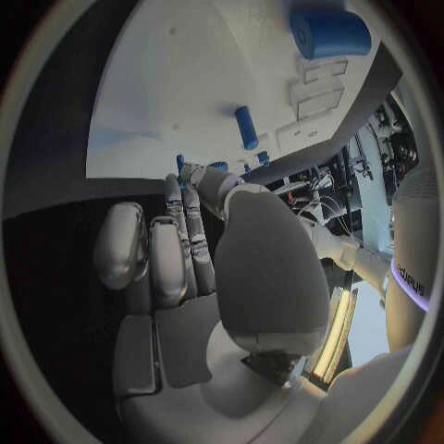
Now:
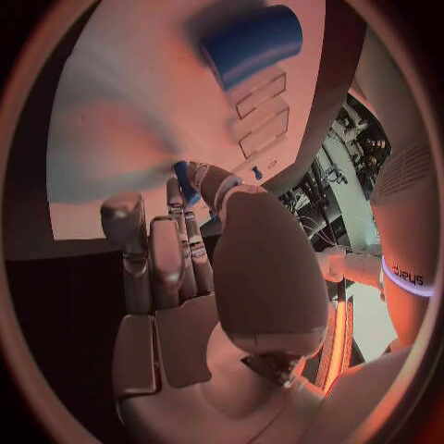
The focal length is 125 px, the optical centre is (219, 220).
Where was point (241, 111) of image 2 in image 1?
[308, 77]
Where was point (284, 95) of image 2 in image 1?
[342, 77]
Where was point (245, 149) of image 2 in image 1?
[300, 110]
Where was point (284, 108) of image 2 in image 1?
[340, 88]
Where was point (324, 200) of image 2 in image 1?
[349, 187]
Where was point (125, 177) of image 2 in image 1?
[186, 108]
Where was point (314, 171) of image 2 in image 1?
[344, 155]
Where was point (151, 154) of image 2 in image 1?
[219, 91]
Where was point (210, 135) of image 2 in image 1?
[273, 90]
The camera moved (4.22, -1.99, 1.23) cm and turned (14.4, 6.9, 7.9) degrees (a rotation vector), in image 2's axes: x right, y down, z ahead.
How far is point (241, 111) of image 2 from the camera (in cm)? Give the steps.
Match in image 1: (308, 77)
Lens distortion: too large to triangulate
Estimated depth ≈ 10.0 cm
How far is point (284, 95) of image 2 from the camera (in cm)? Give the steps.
Match in image 1: (342, 77)
Lens distortion: too large to triangulate
Estimated depth ≈ 10.7 cm
